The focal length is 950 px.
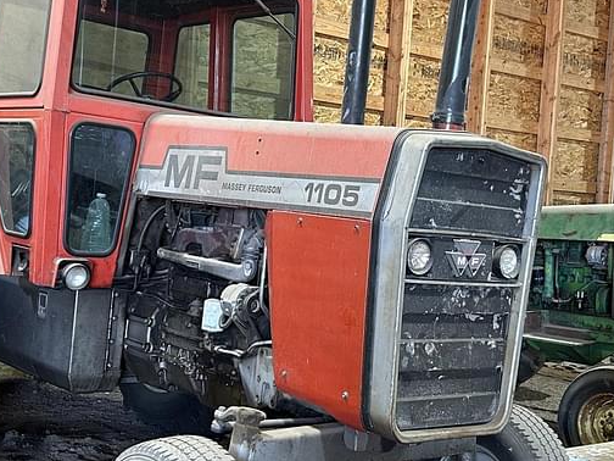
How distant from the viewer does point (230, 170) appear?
3098mm

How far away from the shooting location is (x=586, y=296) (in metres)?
6.36

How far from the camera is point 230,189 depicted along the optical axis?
121 inches

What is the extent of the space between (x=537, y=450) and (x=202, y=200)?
138 cm

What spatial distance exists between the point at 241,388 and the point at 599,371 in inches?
93.7

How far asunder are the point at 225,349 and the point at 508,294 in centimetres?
97

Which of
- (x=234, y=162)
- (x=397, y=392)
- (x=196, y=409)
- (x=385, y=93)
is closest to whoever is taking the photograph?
(x=397, y=392)

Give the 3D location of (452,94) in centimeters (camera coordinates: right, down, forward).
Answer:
(48, -44, 311)

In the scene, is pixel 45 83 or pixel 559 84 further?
pixel 559 84

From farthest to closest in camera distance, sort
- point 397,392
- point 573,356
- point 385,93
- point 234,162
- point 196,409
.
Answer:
point 385,93 > point 573,356 > point 196,409 > point 234,162 > point 397,392

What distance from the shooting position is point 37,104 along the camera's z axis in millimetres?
3489

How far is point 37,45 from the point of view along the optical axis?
356 cm

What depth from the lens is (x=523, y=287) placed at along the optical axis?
114 inches

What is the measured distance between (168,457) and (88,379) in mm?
1227

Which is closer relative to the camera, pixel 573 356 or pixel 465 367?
pixel 465 367

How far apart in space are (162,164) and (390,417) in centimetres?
134

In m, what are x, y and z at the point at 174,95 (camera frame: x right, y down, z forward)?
(-0.53, -0.54, 3.81)

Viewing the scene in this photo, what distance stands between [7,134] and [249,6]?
3.59 ft

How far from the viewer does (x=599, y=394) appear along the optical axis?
489 centimetres

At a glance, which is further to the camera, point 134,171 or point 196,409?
point 196,409

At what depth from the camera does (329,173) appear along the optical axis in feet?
9.02

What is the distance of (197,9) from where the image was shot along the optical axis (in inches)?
151

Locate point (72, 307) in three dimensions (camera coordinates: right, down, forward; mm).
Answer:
(-896, 296, 3631)
